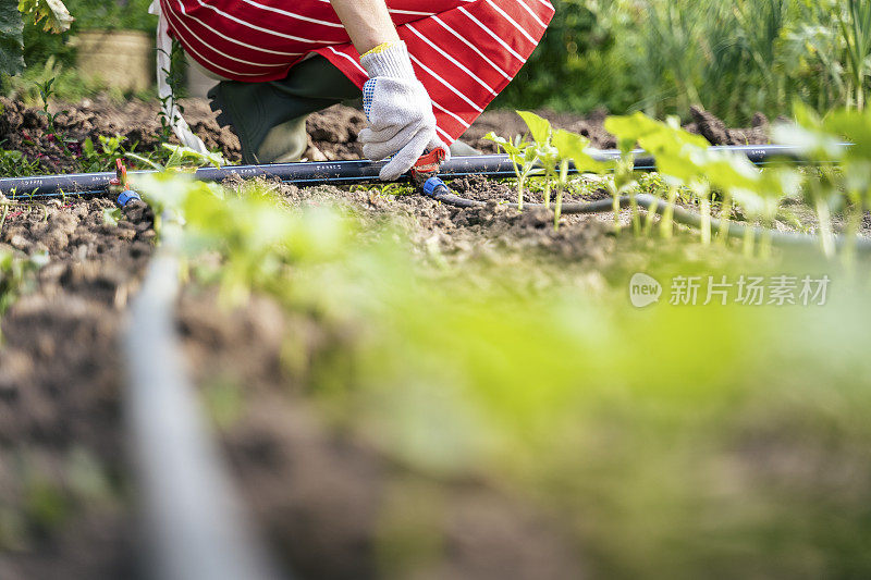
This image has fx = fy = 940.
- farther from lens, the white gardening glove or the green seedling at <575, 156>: The white gardening glove
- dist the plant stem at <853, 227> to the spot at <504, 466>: 41.5cm
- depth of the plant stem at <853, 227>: 82.4cm
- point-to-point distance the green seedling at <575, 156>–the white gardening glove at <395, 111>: 44.4cm
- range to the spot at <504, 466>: 61.9cm
